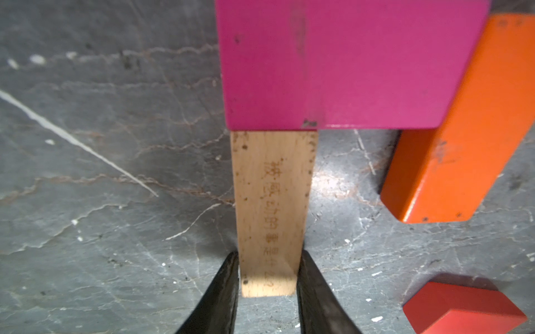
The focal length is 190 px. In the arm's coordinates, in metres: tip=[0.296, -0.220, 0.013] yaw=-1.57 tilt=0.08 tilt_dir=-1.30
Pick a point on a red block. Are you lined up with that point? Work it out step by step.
Red block: pixel (462, 312)
Going straight down, the gripper lands at: (267, 265)
Gap right in the image ≈ 0.108 m
Gap up in the image ≈ -0.031 m
Image right, in the arm's axes = (cos(yaw), sin(yaw)) = (cos(-1.57), sin(-1.57)) = (0.001, -1.000)
Image up, in the arm's axes = (-sin(yaw), cos(yaw)) = (1.000, 0.001)
Move = gap right × image right + gap up × image up = 0.108 × (0.001, -1.000) + (-0.031) × (1.000, 0.001) = (-0.031, -0.108) m
New position = tip + move = (0.296, -0.220) + (-0.031, -0.108) = (0.265, -0.328) m
Distance to move = √((-0.031)² + (-0.108)²) = 0.112 m
Lined up (within 0.02 m)? 0.112 ≥ 0.02, so no
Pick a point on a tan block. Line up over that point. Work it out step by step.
Tan block: pixel (271, 203)
Going straight down, the gripper lands at: (267, 265)
Gap right in the image ≈ 0.000 m
Gap up in the image ≈ 0.048 m
Image right, in the arm's axes = (cos(yaw), sin(yaw)) = (cos(-1.57), sin(-1.57)) = (0.001, -1.000)
Image up, in the arm's axes = (-sin(yaw), cos(yaw)) = (1.000, 0.001)
Move = gap right × image right + gap up × image up = 0.000 × (0.001, -1.000) + 0.048 × (1.000, 0.001) = (0.048, 0.000) m
New position = tip + move = (0.296, -0.220) + (0.048, 0.000) = (0.344, -0.220) m
Distance to move = √(0.048² + 0.000²) = 0.048 m
Lined up before moving (within 0.02 m)? 0.048 ≥ 0.02, so no
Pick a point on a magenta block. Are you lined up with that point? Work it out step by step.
Magenta block: pixel (333, 63)
Going straight down, the gripper lands at: (267, 265)
Gap right in the image ≈ 0.014 m
Gap up in the image ≈ 0.086 m
Image right, in the arm's axes = (cos(yaw), sin(yaw)) = (cos(-1.57), sin(-1.57)) = (0.001, -1.000)
Image up, in the arm's axes = (-sin(yaw), cos(yaw)) = (1.000, 0.001)
Move = gap right × image right + gap up × image up = 0.014 × (0.001, -1.000) + 0.086 × (1.000, 0.001) = (0.086, -0.014) m
New position = tip + move = (0.296, -0.220) + (0.086, -0.014) = (0.382, -0.234) m
Distance to move = √(0.086² + (-0.014)²) = 0.087 m
Lined up (within 0.02 m)? 0.087 ≥ 0.02, so no
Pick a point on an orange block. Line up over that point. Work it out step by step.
Orange block: pixel (451, 139)
Going straight down, the gripper lands at: (267, 265)
Gap right in the image ≈ 0.053 m
Gap up in the image ≈ 0.068 m
Image right, in the arm's axes = (cos(yaw), sin(yaw)) = (cos(-1.57), sin(-1.57)) = (0.001, -1.000)
Image up, in the arm's axes = (-sin(yaw), cos(yaw)) = (1.000, 0.001)
Move = gap right × image right + gap up × image up = 0.053 × (0.001, -1.000) + 0.068 × (1.000, 0.001) = (0.068, -0.053) m
New position = tip + move = (0.296, -0.220) + (0.068, -0.053) = (0.364, -0.273) m
Distance to move = √(0.068² + (-0.053)²) = 0.086 m
Lined up before moving (within 0.02 m)? 0.086 ≥ 0.02, so no
